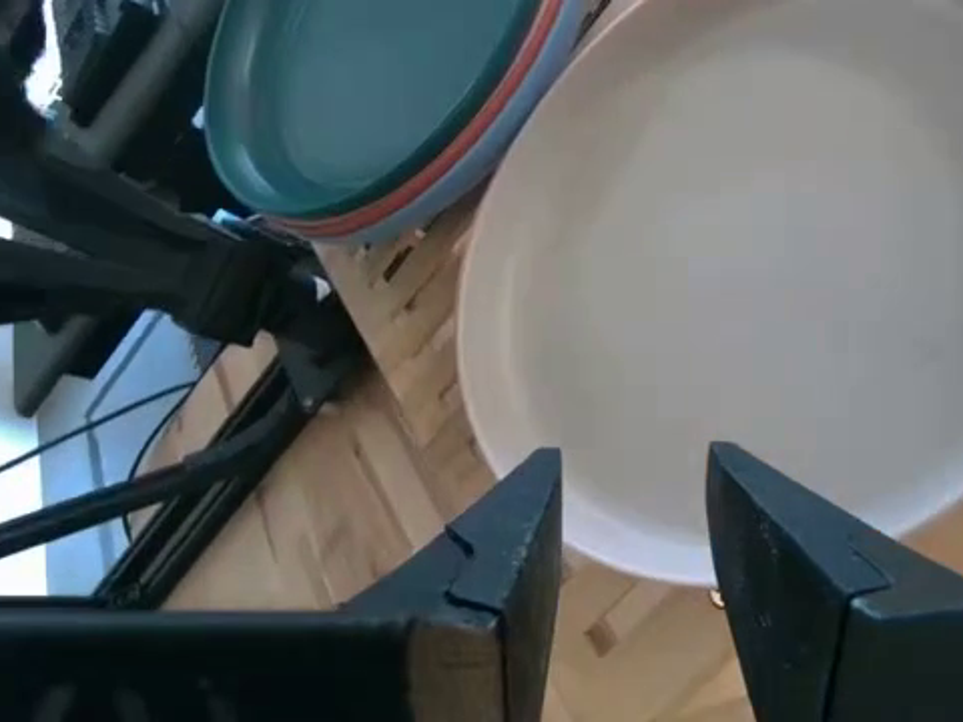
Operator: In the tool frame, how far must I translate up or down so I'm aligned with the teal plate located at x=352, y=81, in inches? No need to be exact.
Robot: up by 3
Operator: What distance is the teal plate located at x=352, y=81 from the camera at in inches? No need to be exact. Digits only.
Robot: 12
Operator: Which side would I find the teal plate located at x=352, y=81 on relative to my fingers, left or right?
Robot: left
